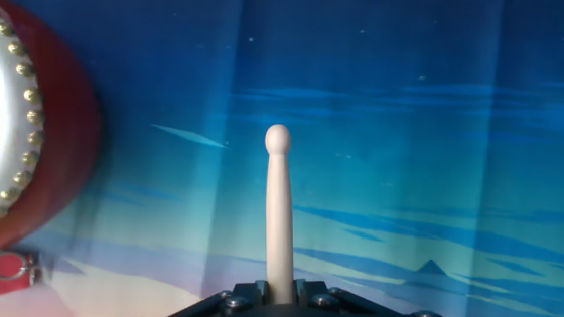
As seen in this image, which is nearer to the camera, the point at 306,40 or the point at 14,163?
the point at 14,163

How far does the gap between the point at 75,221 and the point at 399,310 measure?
11.15 inches

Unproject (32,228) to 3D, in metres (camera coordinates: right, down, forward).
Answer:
(-0.175, 0.050, 0.323)

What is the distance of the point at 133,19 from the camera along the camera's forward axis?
383 millimetres

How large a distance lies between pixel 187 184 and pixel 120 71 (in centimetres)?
10.9

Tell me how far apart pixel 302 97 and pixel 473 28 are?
15.6cm

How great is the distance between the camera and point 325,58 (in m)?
0.384

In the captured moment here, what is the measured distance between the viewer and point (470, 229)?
1.263 feet

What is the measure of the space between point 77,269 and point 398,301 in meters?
0.272

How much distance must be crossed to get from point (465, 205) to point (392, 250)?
7.3cm

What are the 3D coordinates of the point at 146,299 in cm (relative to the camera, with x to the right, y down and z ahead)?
(-11.4, 11.8, 38.4)

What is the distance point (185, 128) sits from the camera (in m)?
0.384

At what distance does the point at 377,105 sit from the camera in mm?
384

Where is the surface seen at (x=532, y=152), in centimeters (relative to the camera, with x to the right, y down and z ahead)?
(21.2, -0.5, 38.5)

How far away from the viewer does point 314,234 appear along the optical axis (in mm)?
385

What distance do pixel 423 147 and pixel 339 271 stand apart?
12.7cm

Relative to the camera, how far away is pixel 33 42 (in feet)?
0.971

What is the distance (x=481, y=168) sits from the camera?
1.263 feet

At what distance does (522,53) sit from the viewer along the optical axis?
0.385 metres

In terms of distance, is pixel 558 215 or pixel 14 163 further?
pixel 558 215

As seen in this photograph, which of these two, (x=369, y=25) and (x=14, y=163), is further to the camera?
(x=369, y=25)
